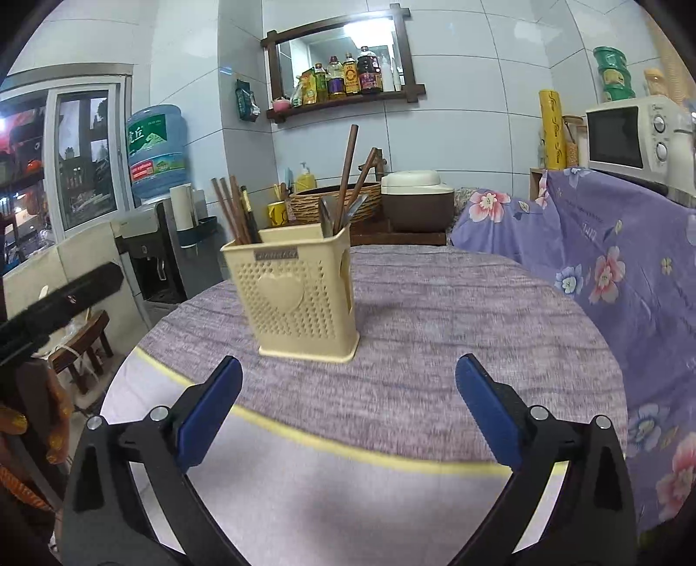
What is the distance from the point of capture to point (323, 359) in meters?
0.319

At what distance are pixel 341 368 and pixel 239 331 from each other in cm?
19.7

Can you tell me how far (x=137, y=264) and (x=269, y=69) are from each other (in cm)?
116.6

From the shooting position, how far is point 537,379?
0.726ft

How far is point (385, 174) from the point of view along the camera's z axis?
116.8 cm

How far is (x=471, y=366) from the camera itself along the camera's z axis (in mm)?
94

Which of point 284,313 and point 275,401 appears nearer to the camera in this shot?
point 275,401

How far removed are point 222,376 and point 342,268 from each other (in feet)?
0.676

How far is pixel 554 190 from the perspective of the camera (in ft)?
2.529

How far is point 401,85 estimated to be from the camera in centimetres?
94.7

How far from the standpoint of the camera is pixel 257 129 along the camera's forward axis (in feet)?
3.562

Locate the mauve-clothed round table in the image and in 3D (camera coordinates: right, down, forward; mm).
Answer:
(457,314), at (160, 49, 370)

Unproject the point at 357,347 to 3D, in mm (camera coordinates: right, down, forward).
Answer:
(11, 86, 339)

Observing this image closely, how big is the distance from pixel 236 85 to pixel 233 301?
1.017 metres

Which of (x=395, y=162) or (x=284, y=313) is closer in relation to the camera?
(x=284, y=313)

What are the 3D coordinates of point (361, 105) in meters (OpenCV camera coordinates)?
(0.061, -0.827, 1.068)

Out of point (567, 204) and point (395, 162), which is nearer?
point (567, 204)

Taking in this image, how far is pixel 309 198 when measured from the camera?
0.885 m
